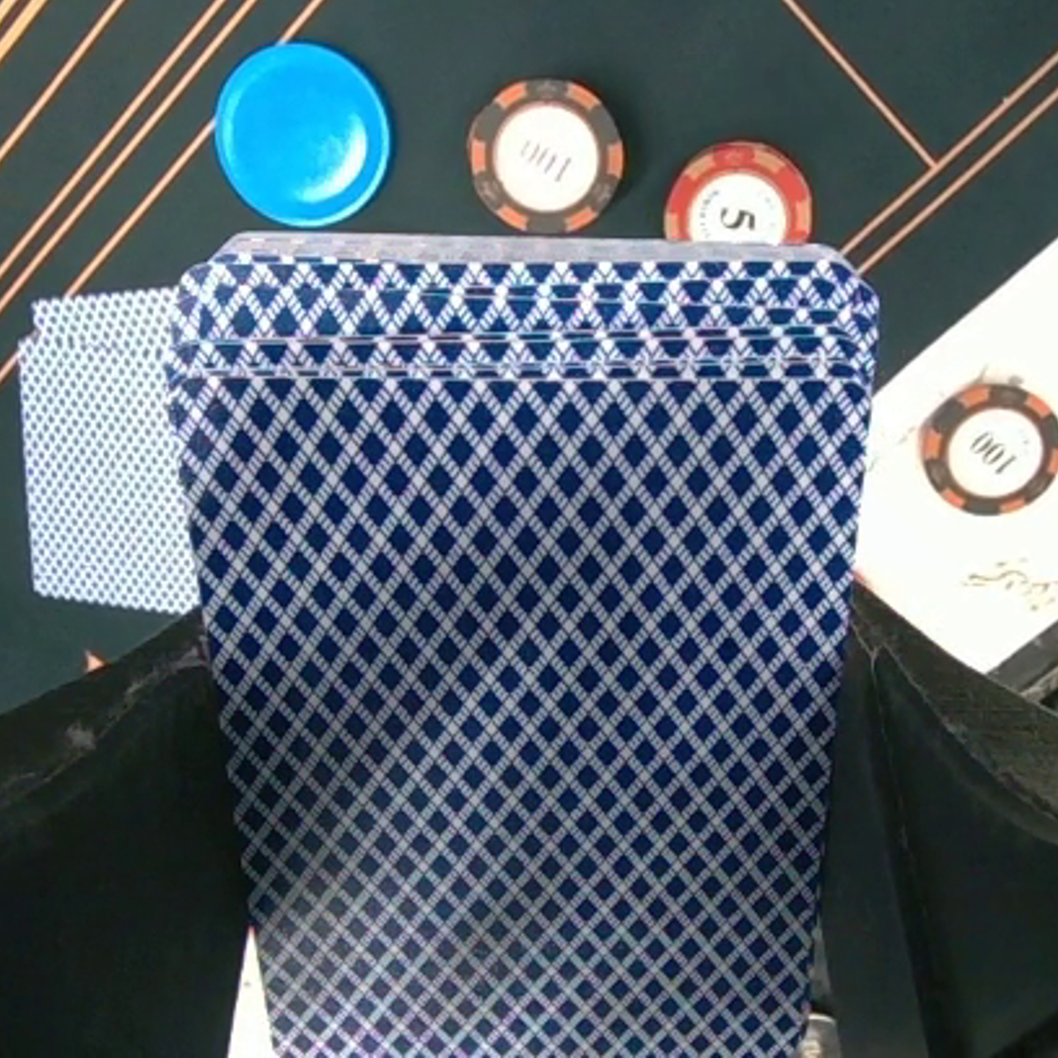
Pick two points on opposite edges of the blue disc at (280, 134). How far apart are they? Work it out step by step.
True size ≈ 4.9 cm
Edge pixels: (216, 134), (390, 134)
Size in pixels = 390 - 216 = 174 px
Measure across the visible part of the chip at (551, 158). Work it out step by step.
True size ≈ 4.0 cm
Edge pixels: (470, 158), (623, 158)
Size in pixels = 623 - 470 = 153 px
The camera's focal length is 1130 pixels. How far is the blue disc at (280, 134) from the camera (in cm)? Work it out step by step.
Distance from the camera = focal length × true size / size in pixels = 1130 × 4.9 / 174 = 31.8 cm
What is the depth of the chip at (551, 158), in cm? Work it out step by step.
Distance from the camera = focal length × true size / size in pixels = 1130 × 4.0 / 153 = 29.5 cm
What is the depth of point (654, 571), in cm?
10.6
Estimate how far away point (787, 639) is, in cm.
10.9
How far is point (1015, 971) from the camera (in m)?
0.073
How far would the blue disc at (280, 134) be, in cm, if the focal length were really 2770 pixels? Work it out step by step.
Distance from the camera = focal length × true size / size in pixels = 2770 × 4.9 / 174 = 78.0 cm
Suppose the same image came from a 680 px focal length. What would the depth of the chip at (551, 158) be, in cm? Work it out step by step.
Distance from the camera = focal length × true size / size in pixels = 680 × 4.0 / 153 = 17.8 cm
